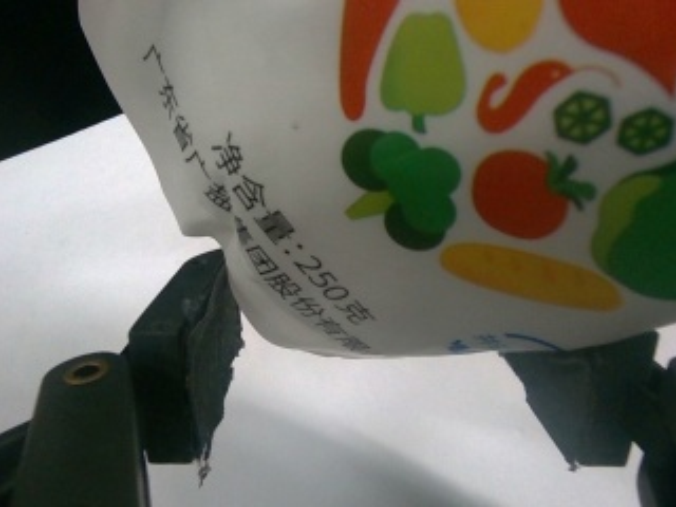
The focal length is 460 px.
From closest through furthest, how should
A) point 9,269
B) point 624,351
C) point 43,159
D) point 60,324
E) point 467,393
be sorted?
point 624,351
point 467,393
point 60,324
point 9,269
point 43,159

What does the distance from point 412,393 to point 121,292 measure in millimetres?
137

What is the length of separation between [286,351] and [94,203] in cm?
17.9

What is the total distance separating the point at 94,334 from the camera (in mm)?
185

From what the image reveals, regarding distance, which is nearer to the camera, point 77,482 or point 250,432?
point 77,482

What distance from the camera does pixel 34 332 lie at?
0.188m

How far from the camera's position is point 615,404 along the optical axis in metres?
0.070

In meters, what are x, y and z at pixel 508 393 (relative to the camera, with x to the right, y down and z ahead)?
(0.055, 0.046, 0.150)

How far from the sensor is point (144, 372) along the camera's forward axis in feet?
0.225

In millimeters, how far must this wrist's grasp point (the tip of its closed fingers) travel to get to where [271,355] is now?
73

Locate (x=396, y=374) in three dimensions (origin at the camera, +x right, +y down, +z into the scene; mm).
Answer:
(20, 42, 160)

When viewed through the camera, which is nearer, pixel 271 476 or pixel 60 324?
pixel 271 476

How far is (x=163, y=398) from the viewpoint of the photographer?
70 millimetres

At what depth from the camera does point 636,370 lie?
0.068m

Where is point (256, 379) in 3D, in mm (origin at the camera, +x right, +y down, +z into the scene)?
(-29, 45, 163)

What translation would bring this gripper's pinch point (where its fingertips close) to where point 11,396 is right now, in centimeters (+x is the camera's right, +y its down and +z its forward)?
(-12.5, 4.5, 5.1)

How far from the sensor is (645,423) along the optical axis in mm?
67

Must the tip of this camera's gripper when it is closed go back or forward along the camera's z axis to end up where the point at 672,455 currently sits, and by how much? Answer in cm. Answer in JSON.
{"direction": "back", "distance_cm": 5.1}

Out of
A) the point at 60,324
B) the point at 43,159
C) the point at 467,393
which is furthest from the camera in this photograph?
the point at 43,159

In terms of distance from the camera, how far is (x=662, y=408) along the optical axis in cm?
6.3

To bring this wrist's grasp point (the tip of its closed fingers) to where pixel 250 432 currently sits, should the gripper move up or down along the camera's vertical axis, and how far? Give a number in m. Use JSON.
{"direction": "down", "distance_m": 0.051}

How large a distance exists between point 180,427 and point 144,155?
0.980ft

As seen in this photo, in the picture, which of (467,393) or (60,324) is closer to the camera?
(467,393)

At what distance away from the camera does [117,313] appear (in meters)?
0.195

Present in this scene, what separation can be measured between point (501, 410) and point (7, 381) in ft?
0.582

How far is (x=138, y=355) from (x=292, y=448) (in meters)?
0.086

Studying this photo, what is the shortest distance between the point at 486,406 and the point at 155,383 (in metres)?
0.113
